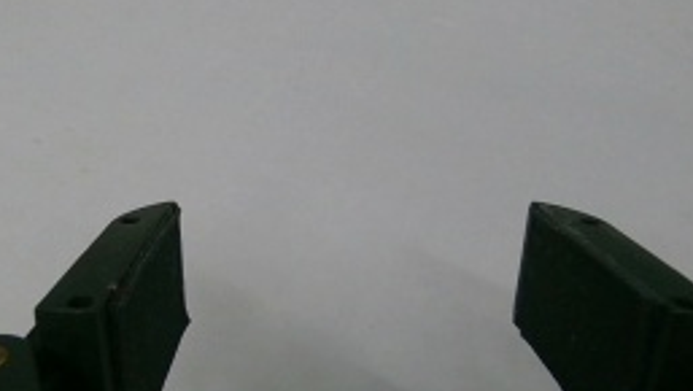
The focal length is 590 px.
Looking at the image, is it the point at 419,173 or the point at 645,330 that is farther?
the point at 419,173

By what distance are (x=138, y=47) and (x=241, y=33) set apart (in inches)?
1.44

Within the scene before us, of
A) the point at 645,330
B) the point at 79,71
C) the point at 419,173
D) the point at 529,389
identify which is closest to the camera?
the point at 645,330

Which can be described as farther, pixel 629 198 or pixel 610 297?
pixel 629 198

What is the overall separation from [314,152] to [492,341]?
0.07 meters

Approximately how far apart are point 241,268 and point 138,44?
10.8 centimetres

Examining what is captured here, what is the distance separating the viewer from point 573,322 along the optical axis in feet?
0.29

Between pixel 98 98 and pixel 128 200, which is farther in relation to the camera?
pixel 98 98

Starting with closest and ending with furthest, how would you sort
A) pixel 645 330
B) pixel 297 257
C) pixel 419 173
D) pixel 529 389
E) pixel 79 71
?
pixel 645 330
pixel 529 389
pixel 297 257
pixel 419 173
pixel 79 71

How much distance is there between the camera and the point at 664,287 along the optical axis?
0.07 metres

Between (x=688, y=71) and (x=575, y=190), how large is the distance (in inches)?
2.96

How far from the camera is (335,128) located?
0.580ft

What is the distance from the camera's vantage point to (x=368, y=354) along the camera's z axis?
0.13 m

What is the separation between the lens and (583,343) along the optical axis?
3.33 inches

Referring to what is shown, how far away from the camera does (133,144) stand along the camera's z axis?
170 mm

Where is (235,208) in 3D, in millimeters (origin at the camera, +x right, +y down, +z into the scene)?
(-29, 4, 153)

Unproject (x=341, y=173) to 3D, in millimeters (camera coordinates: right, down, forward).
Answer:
(-2, -6, 164)

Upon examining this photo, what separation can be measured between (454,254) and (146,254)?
85 millimetres

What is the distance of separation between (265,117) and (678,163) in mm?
119

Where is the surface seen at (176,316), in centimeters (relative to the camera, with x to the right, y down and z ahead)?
(-2.9, 2.0, 9.6)

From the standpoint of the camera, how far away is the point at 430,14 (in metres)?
0.22

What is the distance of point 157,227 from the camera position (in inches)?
3.51

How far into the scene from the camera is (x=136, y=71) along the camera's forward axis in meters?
0.19
